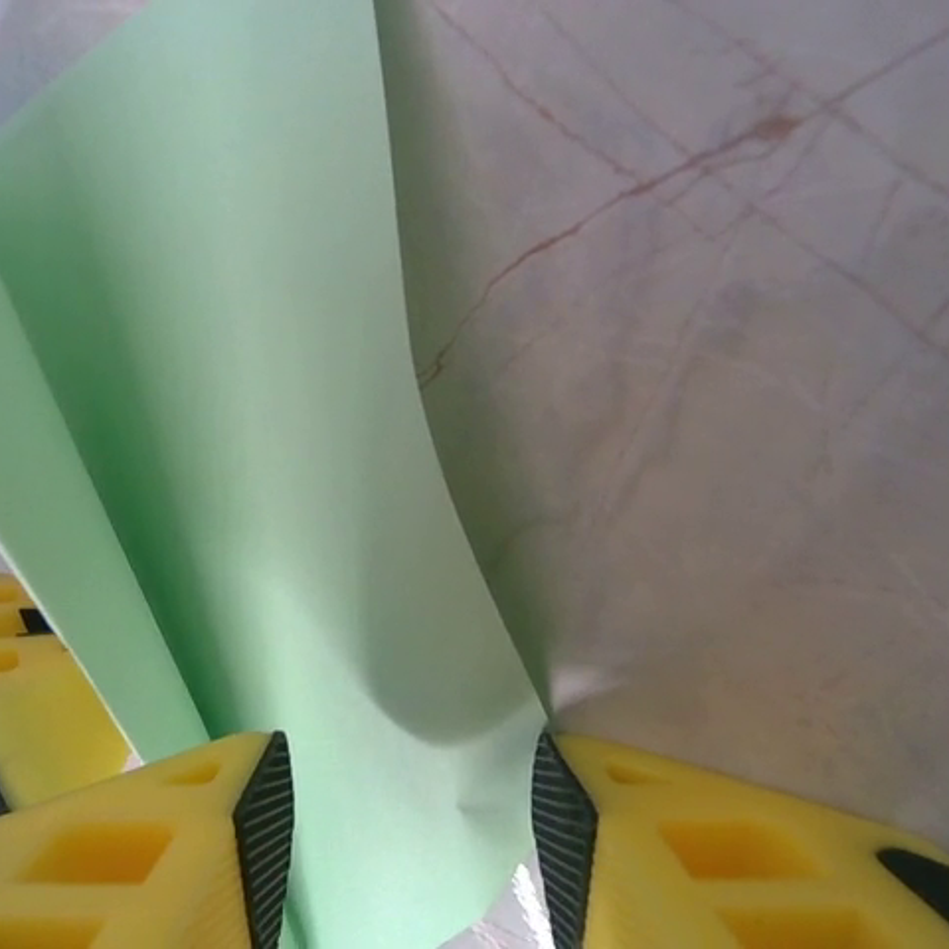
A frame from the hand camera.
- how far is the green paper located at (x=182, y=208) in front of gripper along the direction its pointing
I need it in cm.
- 2.7 cm
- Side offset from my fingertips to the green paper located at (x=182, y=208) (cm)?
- left: 2.7 cm
